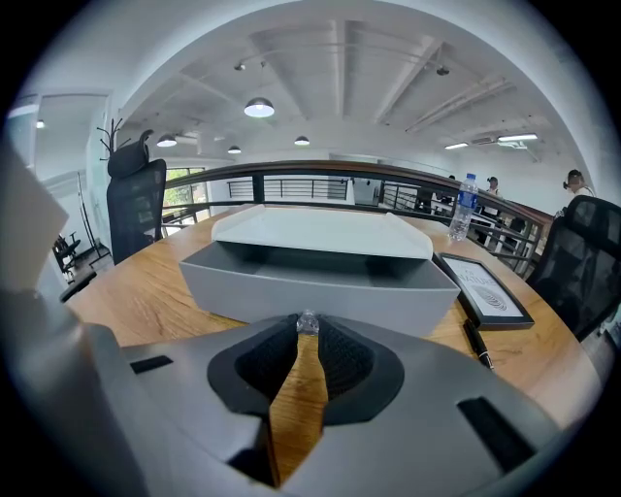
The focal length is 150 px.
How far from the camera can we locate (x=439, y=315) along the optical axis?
0.332ft

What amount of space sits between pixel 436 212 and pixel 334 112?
4726 millimetres

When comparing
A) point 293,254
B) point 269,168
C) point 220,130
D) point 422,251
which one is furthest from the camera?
point 220,130

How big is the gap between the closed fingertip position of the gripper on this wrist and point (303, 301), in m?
0.010

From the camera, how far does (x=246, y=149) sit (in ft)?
17.393

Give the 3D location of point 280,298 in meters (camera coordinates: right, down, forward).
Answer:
(-0.023, 0.042, 0.109)

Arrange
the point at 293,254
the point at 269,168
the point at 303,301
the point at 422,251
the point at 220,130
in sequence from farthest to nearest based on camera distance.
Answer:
the point at 220,130, the point at 269,168, the point at 293,254, the point at 422,251, the point at 303,301

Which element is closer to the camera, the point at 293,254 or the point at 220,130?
the point at 293,254

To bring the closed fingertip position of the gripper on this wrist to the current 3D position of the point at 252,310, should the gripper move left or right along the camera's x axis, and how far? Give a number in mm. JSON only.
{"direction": "left", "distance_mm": 43}

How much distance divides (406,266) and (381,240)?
5.1 cm

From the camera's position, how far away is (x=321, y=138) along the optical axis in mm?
4904

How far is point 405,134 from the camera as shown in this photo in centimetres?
419.0

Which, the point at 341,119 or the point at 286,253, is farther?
the point at 341,119

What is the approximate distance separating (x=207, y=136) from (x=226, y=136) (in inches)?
42.03

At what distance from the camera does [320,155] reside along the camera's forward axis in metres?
5.328

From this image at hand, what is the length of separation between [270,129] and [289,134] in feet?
2.657

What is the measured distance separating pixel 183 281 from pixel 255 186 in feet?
2.530

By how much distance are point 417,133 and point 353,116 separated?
8.458ft

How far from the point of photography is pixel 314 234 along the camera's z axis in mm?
151

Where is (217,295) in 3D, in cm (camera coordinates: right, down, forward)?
(-8.5, 4.6, 11.6)

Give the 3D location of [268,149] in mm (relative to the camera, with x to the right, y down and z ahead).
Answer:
(-1756, -3968, 5319)

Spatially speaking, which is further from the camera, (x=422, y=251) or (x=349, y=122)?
(x=349, y=122)

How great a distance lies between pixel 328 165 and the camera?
68.4 centimetres

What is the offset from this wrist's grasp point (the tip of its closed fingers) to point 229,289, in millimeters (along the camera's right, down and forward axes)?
(-62, -15, 6)

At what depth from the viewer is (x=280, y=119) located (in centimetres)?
448.9

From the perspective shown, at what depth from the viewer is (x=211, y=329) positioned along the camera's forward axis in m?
0.119

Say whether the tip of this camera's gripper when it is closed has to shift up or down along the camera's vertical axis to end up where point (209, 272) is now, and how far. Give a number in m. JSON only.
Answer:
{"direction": "up", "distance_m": 0.030}
